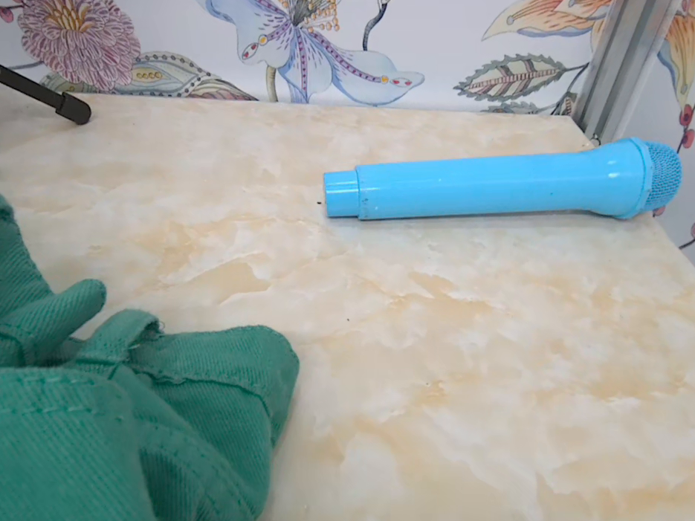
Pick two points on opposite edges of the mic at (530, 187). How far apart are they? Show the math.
Real span: about 22.8 cm
Endpoints: (326, 208), (681, 172)
Apparent span = sqrt((681 - 326)^2 + (208 - 172)^2) = 357 px
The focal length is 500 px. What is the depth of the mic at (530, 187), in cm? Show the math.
Depth = focal length * real span / apparent span = 500 * 22.8 / 357 = 31.9 cm
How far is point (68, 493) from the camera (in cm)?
9.9
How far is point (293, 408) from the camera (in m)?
0.216
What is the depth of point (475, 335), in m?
0.256
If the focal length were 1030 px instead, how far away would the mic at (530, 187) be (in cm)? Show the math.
Depth = focal length * real span / apparent span = 1030 * 22.8 / 357 = 65.8 cm
